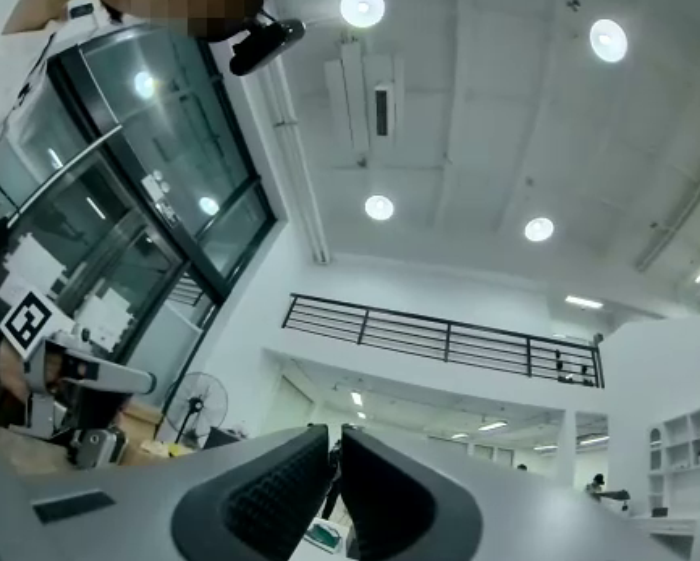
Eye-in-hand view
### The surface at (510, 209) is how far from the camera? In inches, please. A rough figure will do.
Around 163 inches.

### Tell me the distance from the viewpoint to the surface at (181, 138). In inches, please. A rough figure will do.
Around 92 inches.

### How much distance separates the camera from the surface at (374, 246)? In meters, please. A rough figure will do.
Around 5.15 meters.

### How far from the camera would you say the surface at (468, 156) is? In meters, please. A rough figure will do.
Around 3.82 meters.

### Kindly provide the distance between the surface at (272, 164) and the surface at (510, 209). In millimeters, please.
Around 4255 millimeters.

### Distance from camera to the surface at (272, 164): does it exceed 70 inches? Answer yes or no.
Yes.

